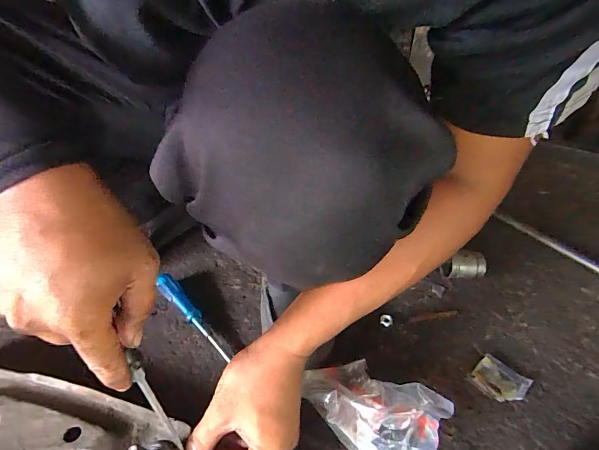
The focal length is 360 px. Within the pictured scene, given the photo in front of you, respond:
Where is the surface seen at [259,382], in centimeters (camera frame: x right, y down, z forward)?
(-3.6, 14.0, 31.8)

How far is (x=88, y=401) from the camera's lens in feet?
1.30

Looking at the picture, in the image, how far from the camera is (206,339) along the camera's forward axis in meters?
0.50

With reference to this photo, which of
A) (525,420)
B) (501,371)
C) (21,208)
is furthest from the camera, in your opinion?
(501,371)

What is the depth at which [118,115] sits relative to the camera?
0.40 meters

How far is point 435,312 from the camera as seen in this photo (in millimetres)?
549

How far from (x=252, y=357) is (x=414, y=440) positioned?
0.19 metres

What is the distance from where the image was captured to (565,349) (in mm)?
502

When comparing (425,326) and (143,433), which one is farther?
(425,326)

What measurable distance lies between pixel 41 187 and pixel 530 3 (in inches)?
11.23

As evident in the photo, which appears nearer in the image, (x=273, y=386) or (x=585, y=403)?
(x=273, y=386)

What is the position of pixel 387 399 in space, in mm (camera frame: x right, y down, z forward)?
(98, 193, 397)

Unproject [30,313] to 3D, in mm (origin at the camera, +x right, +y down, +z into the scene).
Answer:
(-157, 52, 209)

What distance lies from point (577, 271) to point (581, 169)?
0.60 m

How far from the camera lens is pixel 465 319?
0.54m

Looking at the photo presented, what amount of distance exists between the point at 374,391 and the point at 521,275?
0.39m

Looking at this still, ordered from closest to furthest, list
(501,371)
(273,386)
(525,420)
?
(273,386)
(525,420)
(501,371)

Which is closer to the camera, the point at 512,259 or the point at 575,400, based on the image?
the point at 575,400

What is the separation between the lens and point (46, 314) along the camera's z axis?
21.0 centimetres

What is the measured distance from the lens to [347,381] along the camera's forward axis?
1.449 ft

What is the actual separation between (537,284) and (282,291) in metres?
0.45

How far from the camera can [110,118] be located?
39.9 centimetres

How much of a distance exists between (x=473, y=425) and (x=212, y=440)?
0.29m
